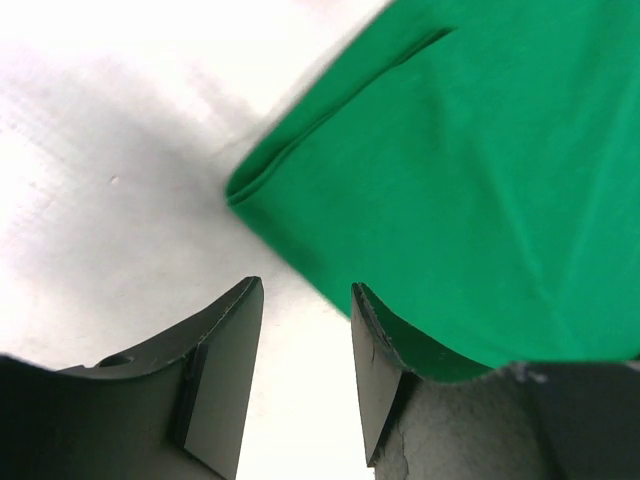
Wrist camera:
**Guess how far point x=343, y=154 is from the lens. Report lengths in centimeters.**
17.8

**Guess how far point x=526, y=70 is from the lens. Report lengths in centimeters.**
20.1

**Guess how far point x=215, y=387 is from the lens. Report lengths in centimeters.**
8.9

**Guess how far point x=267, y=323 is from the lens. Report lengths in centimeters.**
19.6

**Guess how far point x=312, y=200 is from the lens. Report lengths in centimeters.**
18.1

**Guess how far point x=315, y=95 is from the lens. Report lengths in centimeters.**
16.3

